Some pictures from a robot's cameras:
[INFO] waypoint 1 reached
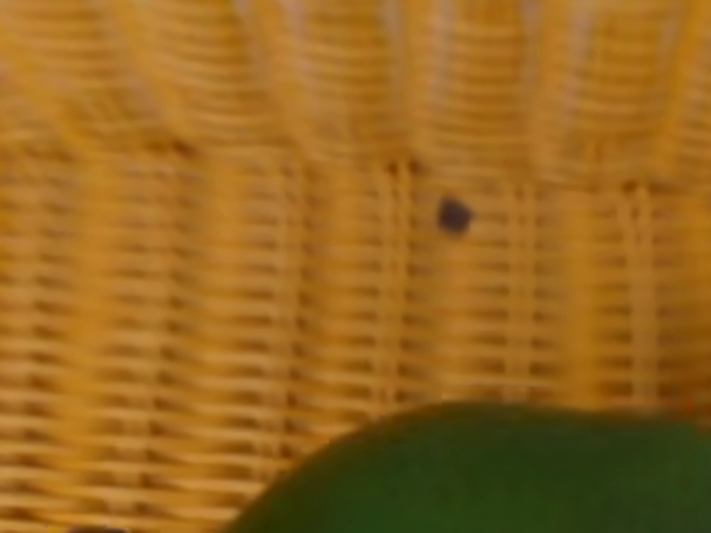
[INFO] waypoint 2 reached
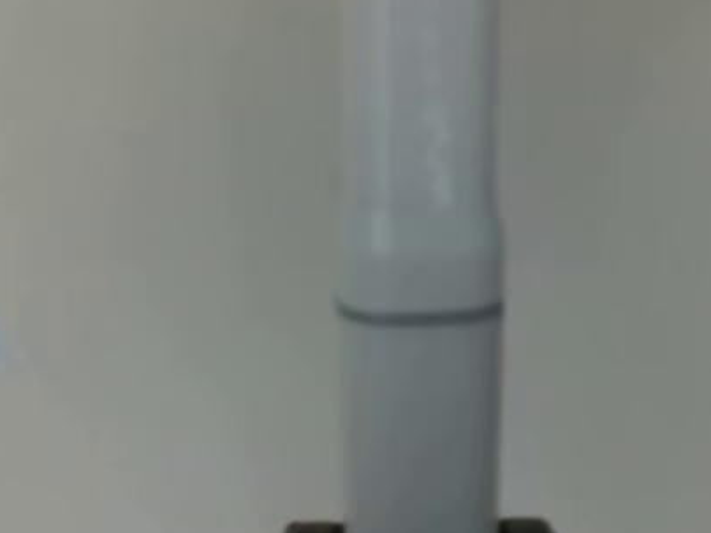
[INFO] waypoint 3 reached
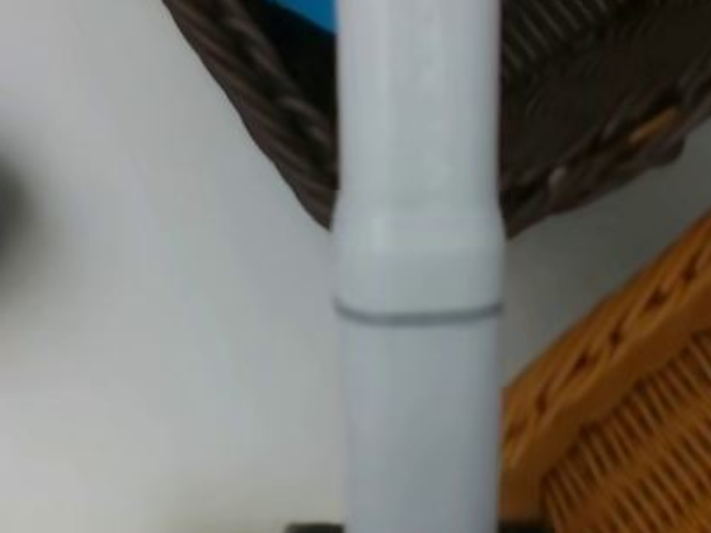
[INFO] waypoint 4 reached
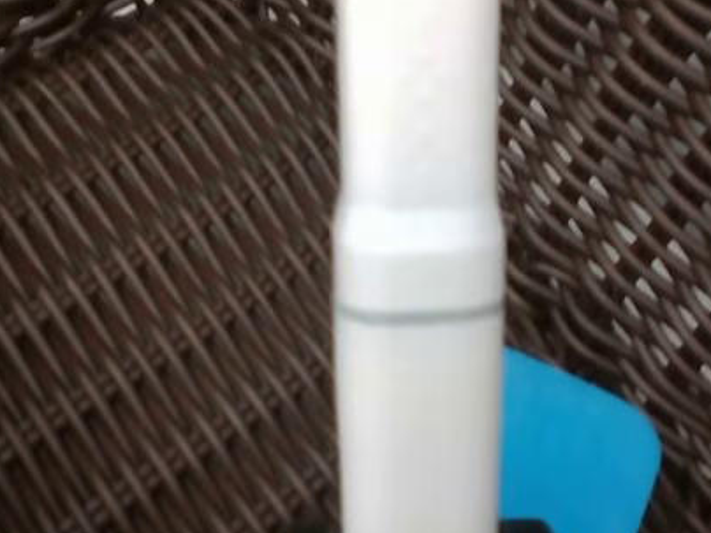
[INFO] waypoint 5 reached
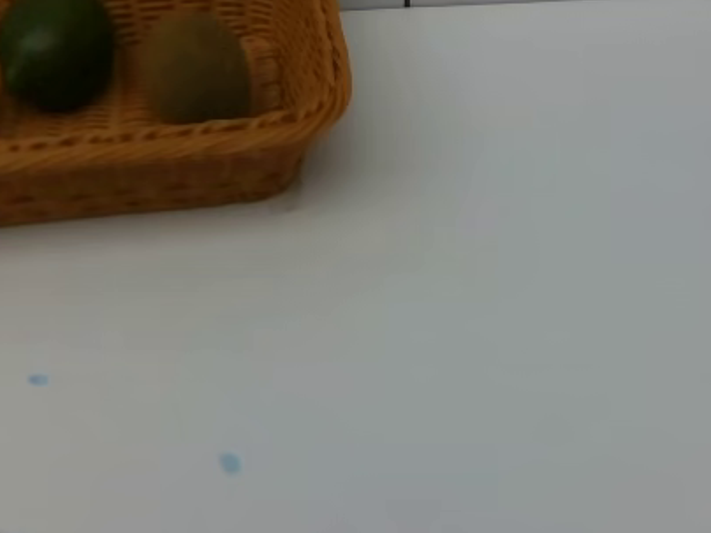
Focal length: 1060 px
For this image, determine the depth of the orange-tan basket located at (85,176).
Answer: 0.517 meters.
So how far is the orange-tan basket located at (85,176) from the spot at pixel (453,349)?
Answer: 0.195 meters.
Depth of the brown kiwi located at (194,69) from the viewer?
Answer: 0.540 meters.
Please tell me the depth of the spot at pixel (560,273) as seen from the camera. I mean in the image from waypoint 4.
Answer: 0.268 meters.
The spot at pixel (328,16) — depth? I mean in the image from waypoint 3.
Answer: 0.301 meters.
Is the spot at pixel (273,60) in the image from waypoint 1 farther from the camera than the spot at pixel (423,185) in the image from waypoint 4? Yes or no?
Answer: Yes.
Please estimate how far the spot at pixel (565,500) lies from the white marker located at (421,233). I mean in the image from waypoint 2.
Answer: 0.152 meters.
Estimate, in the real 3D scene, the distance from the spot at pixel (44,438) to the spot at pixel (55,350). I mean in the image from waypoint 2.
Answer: 0.017 meters.
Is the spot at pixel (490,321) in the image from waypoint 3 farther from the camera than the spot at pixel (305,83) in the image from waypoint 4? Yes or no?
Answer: No.
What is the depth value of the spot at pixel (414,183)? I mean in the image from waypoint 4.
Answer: 0.088 meters.
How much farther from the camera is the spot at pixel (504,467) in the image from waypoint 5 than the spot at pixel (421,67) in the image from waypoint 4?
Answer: 0.356 meters.
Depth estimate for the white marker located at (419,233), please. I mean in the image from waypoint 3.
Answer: 0.090 meters.
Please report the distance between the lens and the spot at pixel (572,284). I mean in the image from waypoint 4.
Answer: 0.266 meters.
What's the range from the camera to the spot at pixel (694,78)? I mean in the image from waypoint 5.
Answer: 0.632 meters.
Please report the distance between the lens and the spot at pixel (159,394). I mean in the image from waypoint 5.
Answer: 0.476 meters.
